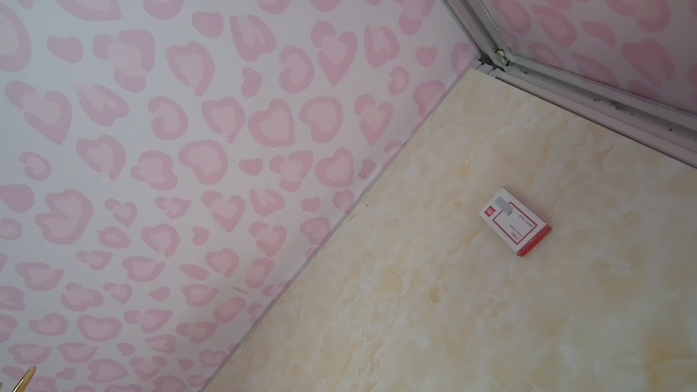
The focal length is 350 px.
How big is the small red-and-white box at (522, 229) along its longest side? about 6.9 centimetres
Find the depth of the small red-and-white box at (522, 229). about 35.8 centimetres
